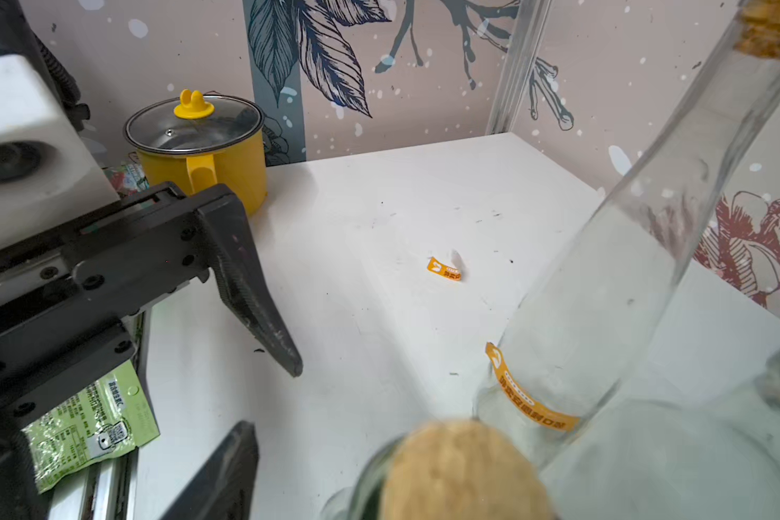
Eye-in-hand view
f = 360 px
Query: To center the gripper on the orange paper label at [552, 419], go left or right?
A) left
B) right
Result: B)
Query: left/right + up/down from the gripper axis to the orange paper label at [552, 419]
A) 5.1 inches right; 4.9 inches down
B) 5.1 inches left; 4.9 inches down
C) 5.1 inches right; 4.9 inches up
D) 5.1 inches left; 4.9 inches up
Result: A)
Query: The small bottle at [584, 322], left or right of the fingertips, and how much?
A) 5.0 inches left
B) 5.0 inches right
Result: B)
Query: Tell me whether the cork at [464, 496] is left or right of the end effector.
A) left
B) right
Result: B)
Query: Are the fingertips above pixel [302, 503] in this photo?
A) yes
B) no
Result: A)
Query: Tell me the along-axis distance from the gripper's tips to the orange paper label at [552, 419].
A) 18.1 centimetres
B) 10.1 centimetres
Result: B)
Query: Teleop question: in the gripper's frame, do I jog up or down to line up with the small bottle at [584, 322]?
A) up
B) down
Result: B)
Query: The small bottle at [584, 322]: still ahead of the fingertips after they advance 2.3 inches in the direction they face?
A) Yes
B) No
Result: A)
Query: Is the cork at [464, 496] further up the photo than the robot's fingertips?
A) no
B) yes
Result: A)
